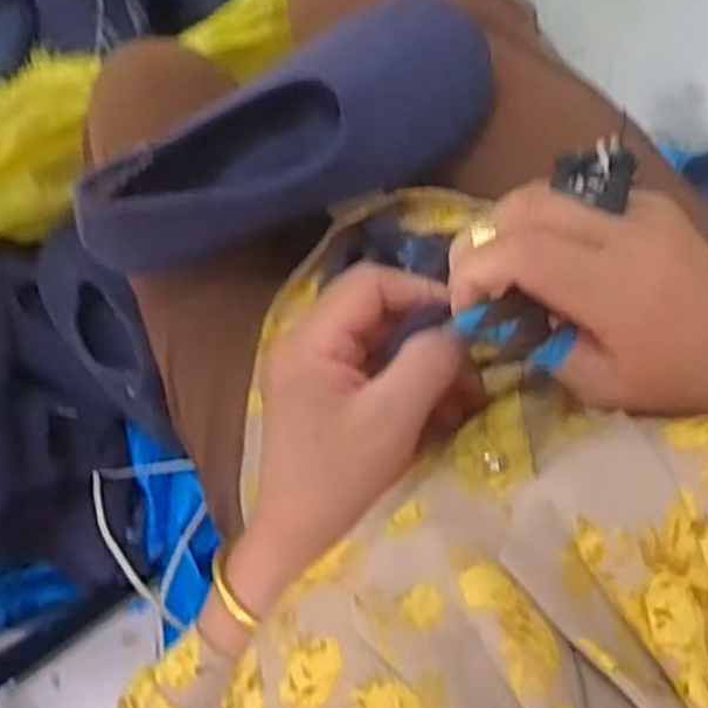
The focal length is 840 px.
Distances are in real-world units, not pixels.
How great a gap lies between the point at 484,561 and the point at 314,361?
0.10 meters

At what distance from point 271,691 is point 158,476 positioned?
1.723 feet

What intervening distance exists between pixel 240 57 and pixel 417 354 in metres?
0.44

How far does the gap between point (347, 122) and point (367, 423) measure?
20.7cm

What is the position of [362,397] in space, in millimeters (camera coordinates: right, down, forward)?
(4, 16, 319)

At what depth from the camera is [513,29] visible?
483 mm

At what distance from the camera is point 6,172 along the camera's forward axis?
2.371 ft

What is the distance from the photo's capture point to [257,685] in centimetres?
28.1

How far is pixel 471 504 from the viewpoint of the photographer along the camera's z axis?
28.6 centimetres

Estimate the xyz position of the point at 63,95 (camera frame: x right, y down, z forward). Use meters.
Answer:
(-0.228, -0.205, 0.662)

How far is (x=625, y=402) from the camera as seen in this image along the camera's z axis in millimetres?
303

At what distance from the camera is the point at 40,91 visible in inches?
26.14

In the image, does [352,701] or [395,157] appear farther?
[395,157]

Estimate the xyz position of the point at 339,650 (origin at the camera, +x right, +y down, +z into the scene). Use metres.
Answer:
(-0.004, 0.089, 0.265)

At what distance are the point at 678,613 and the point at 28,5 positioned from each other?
2.765ft

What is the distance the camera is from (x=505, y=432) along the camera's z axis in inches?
13.10

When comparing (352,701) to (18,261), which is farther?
(18,261)

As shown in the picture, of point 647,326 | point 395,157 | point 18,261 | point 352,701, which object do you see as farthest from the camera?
point 18,261

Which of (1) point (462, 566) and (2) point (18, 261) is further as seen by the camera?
(2) point (18, 261)

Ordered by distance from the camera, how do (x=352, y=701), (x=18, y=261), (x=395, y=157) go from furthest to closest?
(x=18, y=261), (x=395, y=157), (x=352, y=701)

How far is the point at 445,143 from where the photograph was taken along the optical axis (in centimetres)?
47.0

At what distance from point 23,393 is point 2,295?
0.10m

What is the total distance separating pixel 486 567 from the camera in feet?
0.84
